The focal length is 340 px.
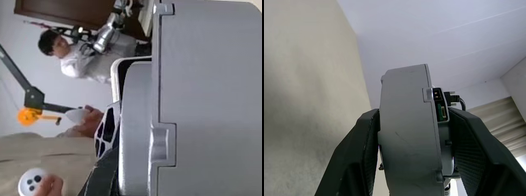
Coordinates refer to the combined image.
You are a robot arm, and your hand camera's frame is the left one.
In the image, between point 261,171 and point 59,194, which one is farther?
point 59,194

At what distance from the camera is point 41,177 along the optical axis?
0.544 metres

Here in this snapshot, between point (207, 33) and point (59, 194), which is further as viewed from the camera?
point (59, 194)

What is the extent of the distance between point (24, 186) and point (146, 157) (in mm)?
515

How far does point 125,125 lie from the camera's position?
0.074 metres

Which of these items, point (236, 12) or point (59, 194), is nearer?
point (236, 12)

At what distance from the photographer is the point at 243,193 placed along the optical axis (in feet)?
0.196

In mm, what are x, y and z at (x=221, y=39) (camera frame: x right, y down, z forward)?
(20, -13, 73)

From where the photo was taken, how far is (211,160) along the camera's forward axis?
0.061 meters

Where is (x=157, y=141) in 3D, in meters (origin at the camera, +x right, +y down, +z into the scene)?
(0.005, 0.008, 0.062)

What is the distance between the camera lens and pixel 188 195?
6.0cm

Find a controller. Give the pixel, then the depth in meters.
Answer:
(30, 183), 0.544 meters

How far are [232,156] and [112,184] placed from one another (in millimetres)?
28

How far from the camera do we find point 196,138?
2.43 inches

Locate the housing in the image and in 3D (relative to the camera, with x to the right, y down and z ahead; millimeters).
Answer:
[219,157], at (16, 11, 61)

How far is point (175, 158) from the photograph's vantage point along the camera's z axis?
0.061 m

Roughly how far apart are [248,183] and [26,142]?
2.518 feet

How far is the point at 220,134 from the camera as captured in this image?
0.062 meters

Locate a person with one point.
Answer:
(78, 56)
